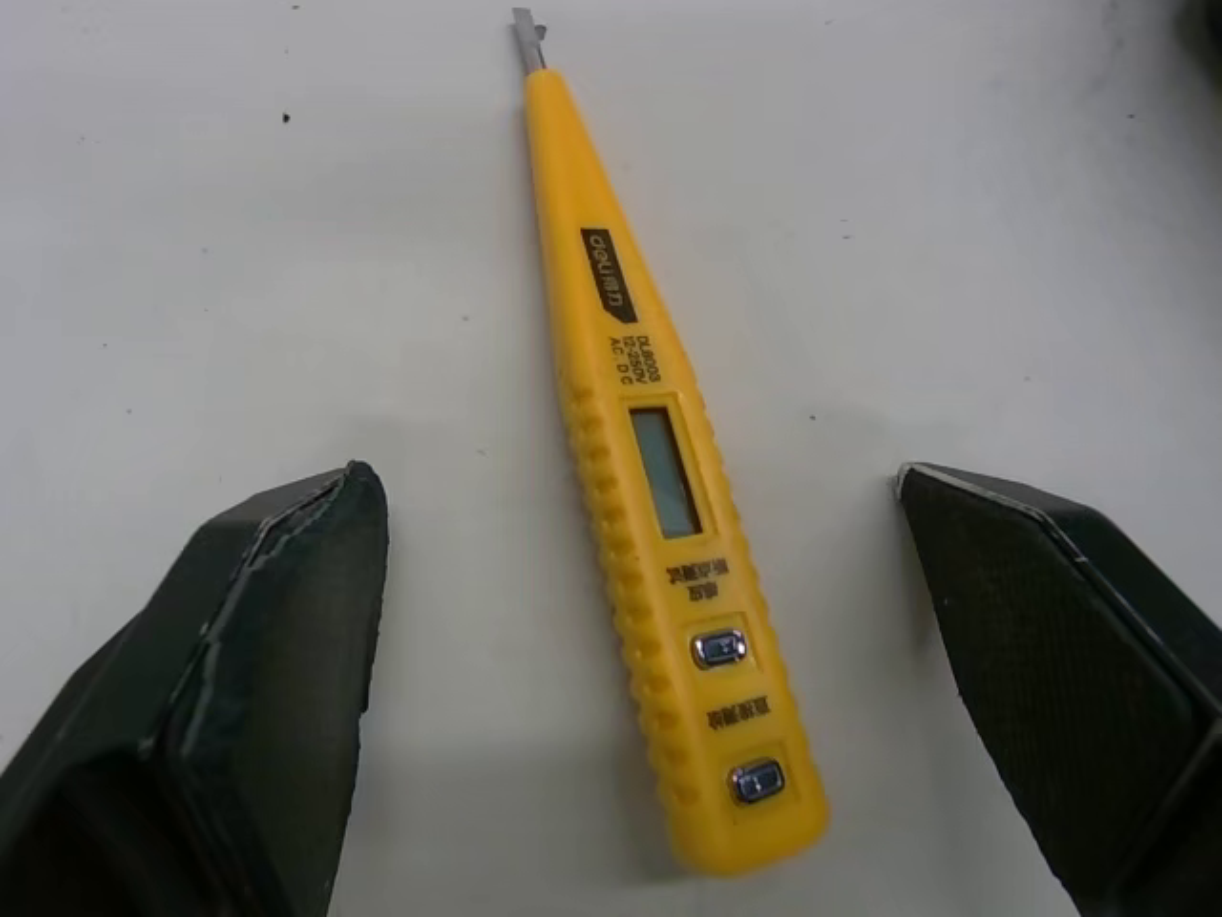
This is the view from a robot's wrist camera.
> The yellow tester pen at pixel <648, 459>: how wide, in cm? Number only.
1.7
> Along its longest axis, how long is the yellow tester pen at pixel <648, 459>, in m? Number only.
0.104
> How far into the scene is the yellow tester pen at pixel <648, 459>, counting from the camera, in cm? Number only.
8.9
